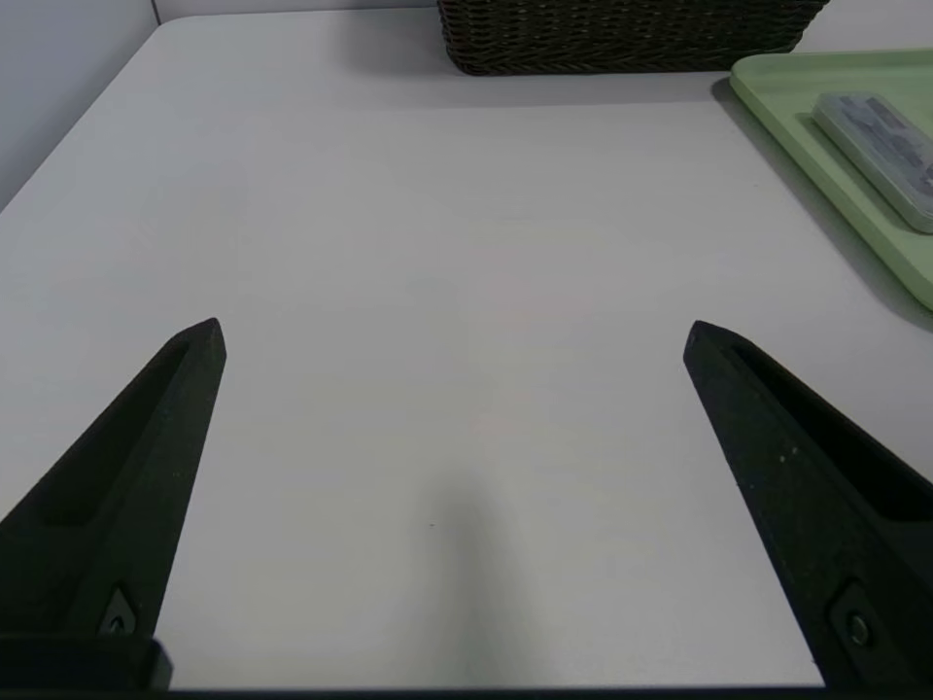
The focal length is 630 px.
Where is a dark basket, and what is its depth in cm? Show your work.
Location: (511, 37)
Opposite edges: (445, 37), (800, 37)
Span in the image = 800 - 445 = 355 px
Actual span: about 23.5 cm
Depth = focal length * actual span / span in the image = 630 * 23.5 / 355 = 41.7 cm
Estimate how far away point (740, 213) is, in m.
0.31
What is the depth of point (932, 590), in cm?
6.5
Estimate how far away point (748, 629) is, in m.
0.17
